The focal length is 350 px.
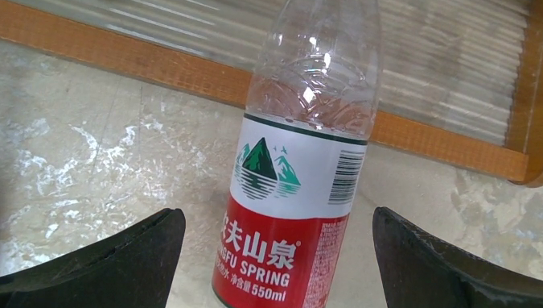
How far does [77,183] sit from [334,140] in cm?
15.7

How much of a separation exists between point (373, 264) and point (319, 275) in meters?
0.09

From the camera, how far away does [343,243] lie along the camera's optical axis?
0.23 metres

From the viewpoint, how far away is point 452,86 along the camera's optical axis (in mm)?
248

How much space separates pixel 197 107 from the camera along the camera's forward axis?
0.22m

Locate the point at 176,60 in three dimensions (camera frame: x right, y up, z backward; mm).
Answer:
(-53, 52, -199)

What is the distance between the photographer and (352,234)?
23.4 centimetres

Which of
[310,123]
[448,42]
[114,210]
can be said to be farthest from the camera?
[448,42]

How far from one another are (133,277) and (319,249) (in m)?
0.08

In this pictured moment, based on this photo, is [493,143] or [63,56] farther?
[493,143]

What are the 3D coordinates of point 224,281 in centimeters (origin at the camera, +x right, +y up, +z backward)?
(-2.2, -6.1, -16.7)

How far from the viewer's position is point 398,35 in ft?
0.80

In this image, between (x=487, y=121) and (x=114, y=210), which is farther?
(x=487, y=121)

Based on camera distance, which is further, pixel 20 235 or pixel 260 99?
pixel 20 235

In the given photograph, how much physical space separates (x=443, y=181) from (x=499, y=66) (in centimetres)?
10.1

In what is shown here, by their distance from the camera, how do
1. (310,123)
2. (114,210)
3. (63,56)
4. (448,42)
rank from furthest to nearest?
(448,42) → (114,210) → (63,56) → (310,123)

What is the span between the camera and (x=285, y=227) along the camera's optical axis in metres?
0.15

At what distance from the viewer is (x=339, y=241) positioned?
0.17 m

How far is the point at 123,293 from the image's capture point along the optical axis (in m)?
0.10

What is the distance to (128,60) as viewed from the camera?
195mm

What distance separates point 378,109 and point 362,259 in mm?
105

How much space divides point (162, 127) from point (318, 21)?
0.381ft

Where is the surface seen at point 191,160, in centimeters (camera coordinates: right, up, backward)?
(-4.9, -0.4, -22.1)
